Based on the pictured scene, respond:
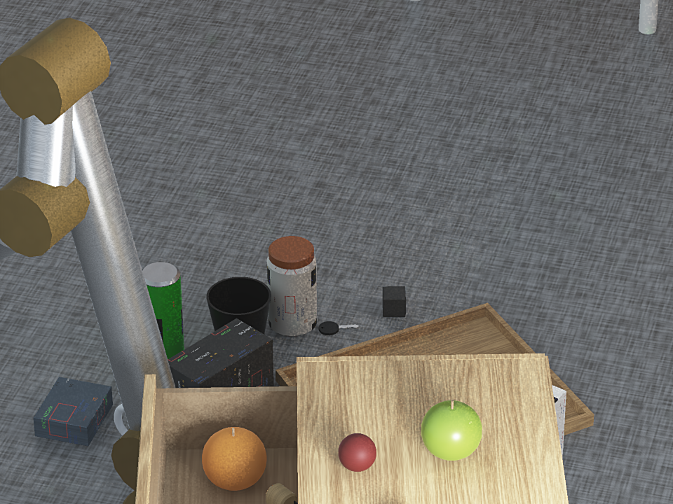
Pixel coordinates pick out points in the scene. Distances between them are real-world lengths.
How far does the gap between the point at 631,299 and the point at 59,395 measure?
79.0cm

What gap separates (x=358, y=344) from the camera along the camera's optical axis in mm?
3388

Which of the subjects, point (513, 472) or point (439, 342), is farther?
point (439, 342)

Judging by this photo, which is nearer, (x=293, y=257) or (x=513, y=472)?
(x=513, y=472)

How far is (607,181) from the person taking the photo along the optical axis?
12.241ft

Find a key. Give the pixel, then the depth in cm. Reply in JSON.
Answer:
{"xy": [334, 327], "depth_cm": 344.1}

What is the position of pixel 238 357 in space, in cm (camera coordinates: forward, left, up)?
(326.3, 12.3, -13.3)

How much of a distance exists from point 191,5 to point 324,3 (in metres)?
0.214

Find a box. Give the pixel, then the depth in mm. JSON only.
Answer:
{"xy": [73, 411], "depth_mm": 3255}

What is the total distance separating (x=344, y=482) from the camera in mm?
2653

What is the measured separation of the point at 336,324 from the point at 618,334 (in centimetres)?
37.4

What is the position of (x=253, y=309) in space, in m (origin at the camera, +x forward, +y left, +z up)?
(3.423, 0.110, -0.077)

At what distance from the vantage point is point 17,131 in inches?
151.64

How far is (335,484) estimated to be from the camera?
2652 millimetres

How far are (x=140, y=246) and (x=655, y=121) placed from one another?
2.672ft

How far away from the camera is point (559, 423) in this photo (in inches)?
121.28

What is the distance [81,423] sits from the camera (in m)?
3.234

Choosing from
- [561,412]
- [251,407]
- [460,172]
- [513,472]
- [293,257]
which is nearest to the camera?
[513,472]

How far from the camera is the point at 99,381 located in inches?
132.06
